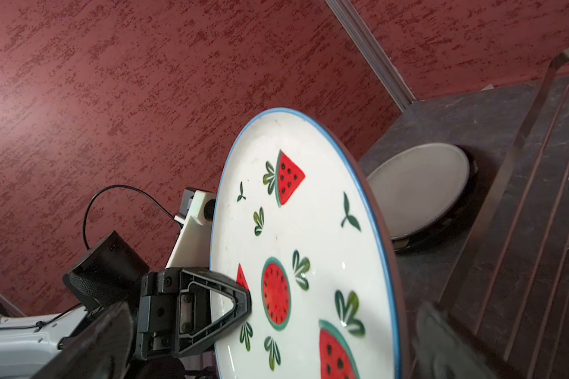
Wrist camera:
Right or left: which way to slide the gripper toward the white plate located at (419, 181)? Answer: Right
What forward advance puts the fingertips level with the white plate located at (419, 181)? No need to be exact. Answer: 33 cm
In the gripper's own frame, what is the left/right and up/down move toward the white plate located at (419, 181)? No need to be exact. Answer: Right 25 cm; down 16 cm
